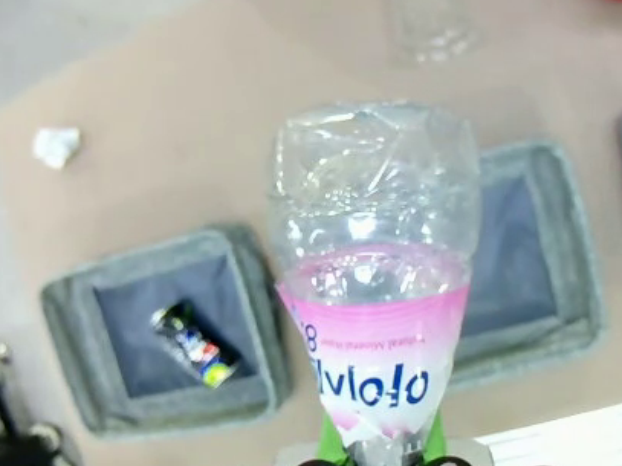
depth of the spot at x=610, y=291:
55.5 centimeters
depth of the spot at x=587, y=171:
55.1 centimeters
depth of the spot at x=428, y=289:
10.1 centimeters
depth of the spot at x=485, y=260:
58.5 centimeters
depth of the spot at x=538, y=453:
73.7 centimeters
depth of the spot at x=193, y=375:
69.4 centimeters
